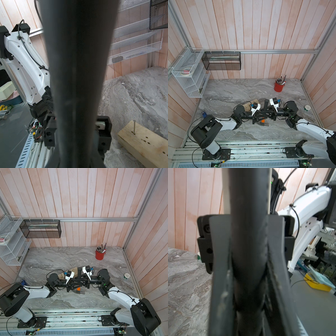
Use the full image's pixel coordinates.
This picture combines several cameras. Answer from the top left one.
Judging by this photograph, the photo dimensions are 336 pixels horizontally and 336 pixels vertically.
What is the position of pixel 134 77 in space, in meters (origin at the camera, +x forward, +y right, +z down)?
(0.673, 0.340, -0.040)

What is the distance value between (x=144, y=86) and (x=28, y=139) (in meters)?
0.66

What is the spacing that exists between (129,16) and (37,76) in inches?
26.20

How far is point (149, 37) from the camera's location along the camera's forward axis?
0.63 meters

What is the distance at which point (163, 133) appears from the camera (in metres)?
0.34

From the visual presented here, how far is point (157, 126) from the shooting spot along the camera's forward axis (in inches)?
14.21

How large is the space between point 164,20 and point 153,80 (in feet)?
1.04

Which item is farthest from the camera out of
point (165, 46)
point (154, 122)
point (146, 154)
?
point (165, 46)

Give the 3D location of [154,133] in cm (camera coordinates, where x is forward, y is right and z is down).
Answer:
(30.4, 20.7, 13.8)

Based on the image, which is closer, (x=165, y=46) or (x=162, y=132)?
(x=162, y=132)

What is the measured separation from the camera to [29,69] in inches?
10.84

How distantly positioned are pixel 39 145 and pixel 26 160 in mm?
63

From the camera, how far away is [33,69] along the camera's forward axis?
272 millimetres

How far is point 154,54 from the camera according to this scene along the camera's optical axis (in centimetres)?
73.8

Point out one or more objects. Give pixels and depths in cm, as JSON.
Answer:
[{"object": "wooden block", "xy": [150, 145], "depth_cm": 27.9}, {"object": "nail", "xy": [134, 126], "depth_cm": 30.5}]

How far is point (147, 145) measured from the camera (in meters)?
0.28

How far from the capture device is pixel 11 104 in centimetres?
74.2

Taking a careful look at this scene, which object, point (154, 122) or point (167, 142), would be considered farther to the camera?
point (154, 122)
